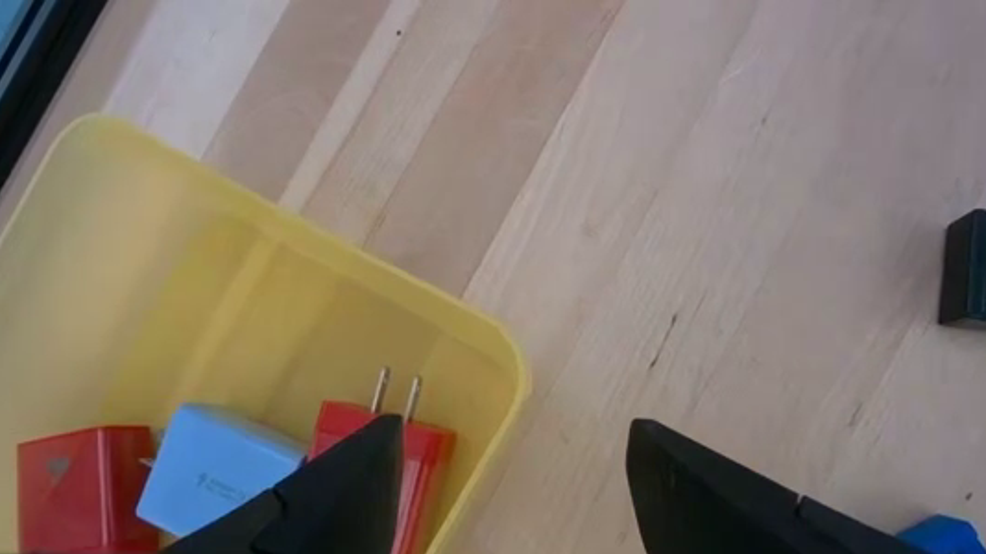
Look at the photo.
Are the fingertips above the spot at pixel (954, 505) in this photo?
yes

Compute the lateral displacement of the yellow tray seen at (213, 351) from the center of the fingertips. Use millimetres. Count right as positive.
-115

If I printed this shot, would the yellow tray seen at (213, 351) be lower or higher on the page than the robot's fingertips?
higher

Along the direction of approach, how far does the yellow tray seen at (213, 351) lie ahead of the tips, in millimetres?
140

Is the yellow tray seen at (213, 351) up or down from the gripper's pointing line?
down

